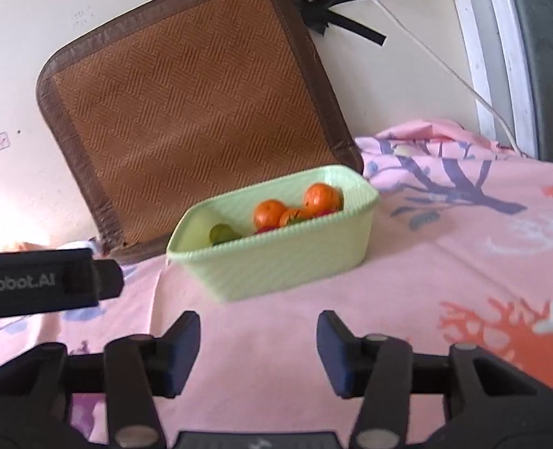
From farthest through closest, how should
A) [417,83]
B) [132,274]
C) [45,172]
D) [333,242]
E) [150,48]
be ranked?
[417,83] > [45,172] > [150,48] > [132,274] > [333,242]

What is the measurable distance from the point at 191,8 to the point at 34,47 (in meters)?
0.241

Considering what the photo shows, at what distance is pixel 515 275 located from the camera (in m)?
0.244

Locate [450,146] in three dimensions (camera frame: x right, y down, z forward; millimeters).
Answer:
(248, -111, 536)

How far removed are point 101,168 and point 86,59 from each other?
15.9cm

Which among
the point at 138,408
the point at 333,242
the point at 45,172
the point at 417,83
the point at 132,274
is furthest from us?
the point at 417,83

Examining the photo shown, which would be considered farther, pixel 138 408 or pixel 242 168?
pixel 242 168

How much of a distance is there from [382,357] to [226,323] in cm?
22.0

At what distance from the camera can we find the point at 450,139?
56.1cm

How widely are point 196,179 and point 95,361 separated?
1.601 feet

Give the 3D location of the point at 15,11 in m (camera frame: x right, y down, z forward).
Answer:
(-0.384, -0.319, 0.451)

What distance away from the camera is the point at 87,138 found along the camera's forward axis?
525mm

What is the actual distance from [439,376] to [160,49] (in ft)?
1.740

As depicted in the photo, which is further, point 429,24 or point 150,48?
point 429,24

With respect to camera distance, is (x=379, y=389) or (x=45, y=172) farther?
(x=45, y=172)

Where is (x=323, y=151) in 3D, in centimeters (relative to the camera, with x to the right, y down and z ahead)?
(6.8, -10.4, 57.0)

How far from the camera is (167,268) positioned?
1.374 ft

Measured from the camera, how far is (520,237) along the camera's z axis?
0.282m

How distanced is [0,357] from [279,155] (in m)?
0.431

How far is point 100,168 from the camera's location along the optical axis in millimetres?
540

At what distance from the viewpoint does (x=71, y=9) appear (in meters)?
0.471

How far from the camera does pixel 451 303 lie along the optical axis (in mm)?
242

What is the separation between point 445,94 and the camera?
599 mm
